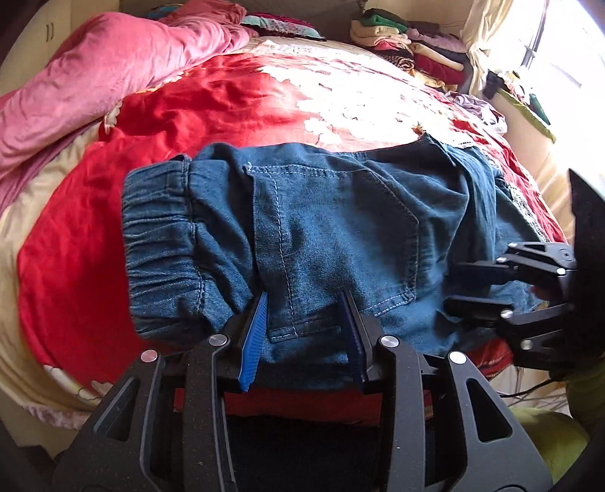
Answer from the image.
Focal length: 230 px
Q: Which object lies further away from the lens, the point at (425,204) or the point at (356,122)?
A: The point at (356,122) is the more distant one.
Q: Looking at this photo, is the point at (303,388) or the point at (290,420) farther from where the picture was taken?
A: The point at (290,420) is deeper.
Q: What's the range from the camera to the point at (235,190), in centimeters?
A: Roughly 11.8 centimeters.
